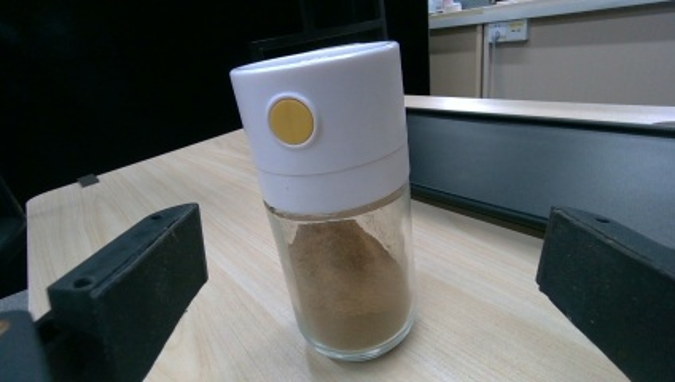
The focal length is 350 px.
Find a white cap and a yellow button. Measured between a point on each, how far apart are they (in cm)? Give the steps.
White cap: pixel (319, 97), depth ≈ 11.2 cm
Yellow button: pixel (292, 118), depth ≈ 11.6 cm
Gap across the image ≈ 1.1 cm
Depth gap = 11.6 − 11.2 = 0.4 cm
Distance = √(gap across the image² + depth gap²) = √(1.1² + 0.4²) = 1.2 cm
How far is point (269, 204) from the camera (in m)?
0.143
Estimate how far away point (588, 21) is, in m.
1.315
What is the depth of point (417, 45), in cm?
156.4
